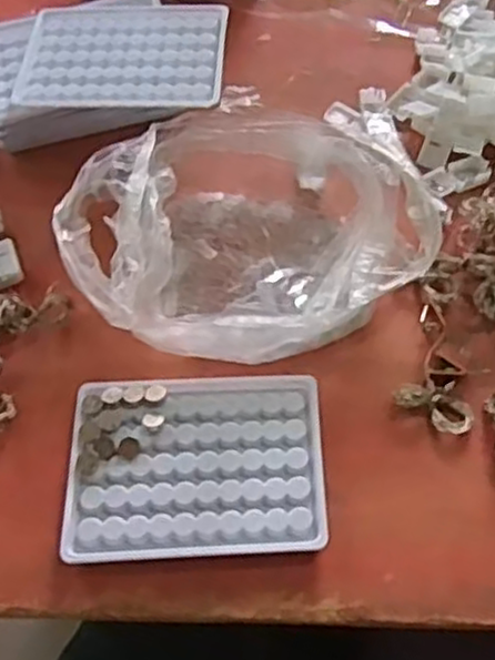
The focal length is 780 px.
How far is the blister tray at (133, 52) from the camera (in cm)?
51.1
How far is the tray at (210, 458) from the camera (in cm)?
40.9
